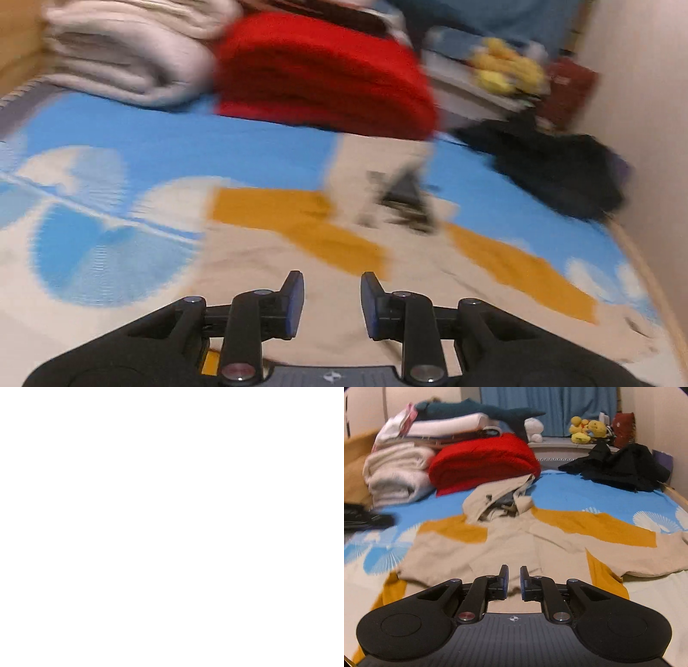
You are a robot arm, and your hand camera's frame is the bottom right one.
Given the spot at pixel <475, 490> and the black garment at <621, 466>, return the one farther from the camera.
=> black garment at <621, 466>
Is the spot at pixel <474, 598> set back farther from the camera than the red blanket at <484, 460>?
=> no
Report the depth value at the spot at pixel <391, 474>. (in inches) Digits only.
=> 27.2
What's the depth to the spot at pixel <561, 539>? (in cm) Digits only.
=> 42.7
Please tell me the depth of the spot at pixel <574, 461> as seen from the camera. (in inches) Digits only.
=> 36.3
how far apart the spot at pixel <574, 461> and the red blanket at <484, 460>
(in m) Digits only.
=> 0.588
